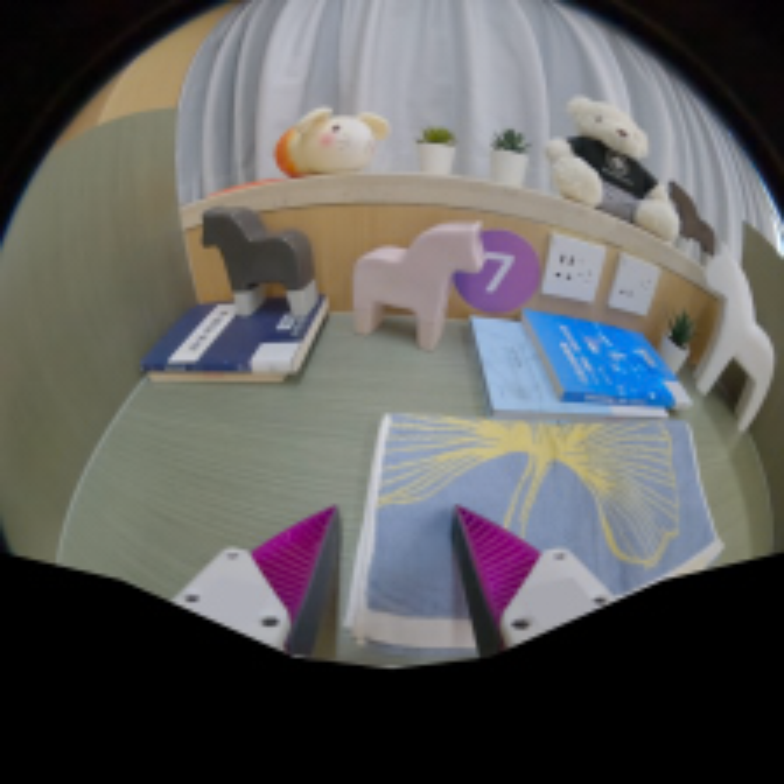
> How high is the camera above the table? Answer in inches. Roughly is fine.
8
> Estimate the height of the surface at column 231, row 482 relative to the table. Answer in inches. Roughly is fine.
0
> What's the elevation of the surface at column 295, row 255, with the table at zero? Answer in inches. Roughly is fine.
4
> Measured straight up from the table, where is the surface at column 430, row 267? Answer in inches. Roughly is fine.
4
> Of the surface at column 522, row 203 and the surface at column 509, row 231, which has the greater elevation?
surface at column 522, row 203
